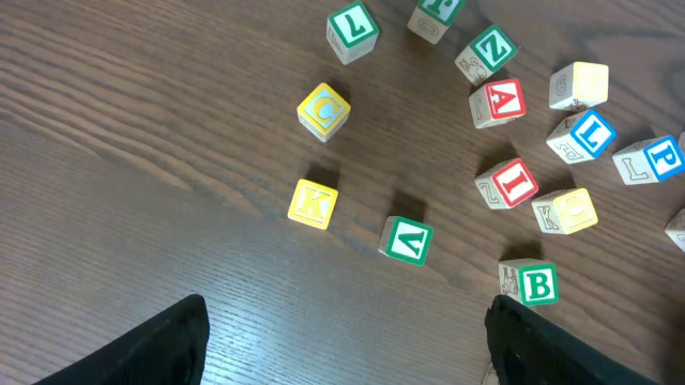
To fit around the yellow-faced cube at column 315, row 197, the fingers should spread 2.9 cm.
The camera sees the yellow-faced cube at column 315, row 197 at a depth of 25.2 cm.
